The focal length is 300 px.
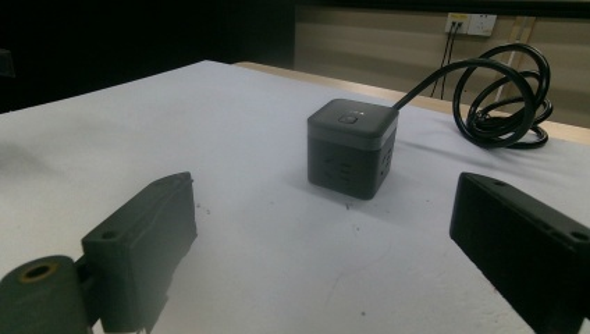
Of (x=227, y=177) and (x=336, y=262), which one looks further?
(x=227, y=177)

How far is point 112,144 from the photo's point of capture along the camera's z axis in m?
0.33

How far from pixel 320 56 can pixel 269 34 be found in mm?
543

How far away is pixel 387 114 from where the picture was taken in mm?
233

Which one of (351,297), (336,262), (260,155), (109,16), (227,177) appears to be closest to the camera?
(351,297)

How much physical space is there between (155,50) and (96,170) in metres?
0.61

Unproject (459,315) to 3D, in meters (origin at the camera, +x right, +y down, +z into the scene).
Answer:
(0.086, 0.077, 0.156)

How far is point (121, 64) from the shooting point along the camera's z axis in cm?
72.9

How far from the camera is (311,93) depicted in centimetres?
43.5

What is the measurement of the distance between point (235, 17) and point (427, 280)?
100.9 centimetres

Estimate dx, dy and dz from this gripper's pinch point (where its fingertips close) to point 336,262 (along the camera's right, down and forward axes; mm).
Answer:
(17, 53, 75)

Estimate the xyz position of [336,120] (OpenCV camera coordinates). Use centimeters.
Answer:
(3.1, -3.5, 22.7)

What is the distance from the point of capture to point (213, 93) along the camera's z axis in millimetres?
450

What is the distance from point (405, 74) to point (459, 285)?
1.41 metres

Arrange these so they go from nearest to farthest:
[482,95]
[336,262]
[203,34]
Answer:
[336,262], [482,95], [203,34]

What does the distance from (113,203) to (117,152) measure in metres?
0.09

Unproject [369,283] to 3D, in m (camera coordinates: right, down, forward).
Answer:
(0.043, 0.067, 0.174)

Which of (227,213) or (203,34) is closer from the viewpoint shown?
(227,213)

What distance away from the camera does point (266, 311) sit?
6.40 inches

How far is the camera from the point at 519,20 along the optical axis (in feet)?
3.62

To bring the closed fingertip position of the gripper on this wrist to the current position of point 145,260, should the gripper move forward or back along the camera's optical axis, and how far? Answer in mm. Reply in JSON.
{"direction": "back", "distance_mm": 53}

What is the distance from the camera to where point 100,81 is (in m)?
0.70

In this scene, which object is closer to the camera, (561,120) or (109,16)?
(109,16)

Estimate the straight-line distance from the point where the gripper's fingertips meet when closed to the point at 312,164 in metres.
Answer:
0.13

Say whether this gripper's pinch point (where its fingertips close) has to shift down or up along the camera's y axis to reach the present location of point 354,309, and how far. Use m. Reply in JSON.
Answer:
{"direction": "down", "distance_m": 0.070}

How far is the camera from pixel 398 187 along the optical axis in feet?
0.82
